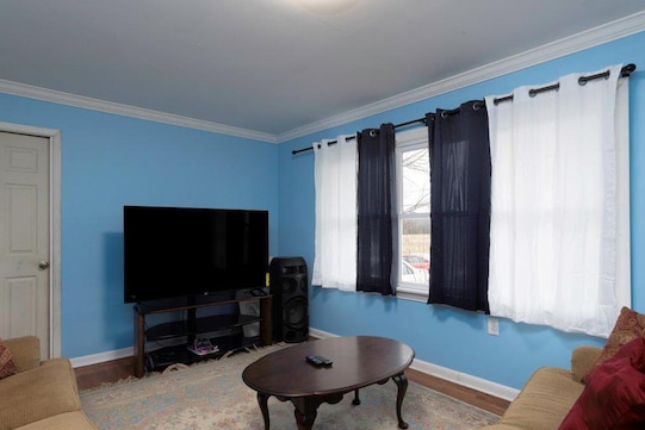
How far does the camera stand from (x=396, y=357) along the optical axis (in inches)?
87.1

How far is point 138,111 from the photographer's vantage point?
361 cm

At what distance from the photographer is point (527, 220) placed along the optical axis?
2.62 meters

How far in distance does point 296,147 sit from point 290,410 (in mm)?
3042

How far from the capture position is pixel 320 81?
3.10 metres

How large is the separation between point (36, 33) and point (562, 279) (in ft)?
12.0

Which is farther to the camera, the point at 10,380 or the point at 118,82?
the point at 118,82

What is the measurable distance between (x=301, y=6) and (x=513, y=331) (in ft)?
8.42

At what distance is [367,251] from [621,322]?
78.1 inches

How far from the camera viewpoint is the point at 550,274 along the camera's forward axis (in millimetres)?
2523

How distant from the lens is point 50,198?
124 inches

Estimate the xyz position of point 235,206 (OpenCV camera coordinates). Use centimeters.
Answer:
(-105, -10, 435)

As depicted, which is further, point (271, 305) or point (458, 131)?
point (271, 305)

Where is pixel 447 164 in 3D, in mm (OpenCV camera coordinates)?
(992, -395, 3021)

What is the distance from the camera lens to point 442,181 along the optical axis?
3045 millimetres

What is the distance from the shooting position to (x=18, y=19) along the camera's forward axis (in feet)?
6.80

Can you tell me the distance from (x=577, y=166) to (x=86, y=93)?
3854mm

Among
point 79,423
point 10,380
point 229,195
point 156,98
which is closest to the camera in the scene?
point 79,423

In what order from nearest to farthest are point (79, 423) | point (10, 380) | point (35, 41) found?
point (79, 423) < point (10, 380) < point (35, 41)

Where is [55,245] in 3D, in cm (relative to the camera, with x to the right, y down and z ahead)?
(-238, 28, 312)

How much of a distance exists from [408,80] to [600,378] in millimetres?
2524

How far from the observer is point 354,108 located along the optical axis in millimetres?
3817

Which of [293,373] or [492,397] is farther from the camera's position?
[492,397]
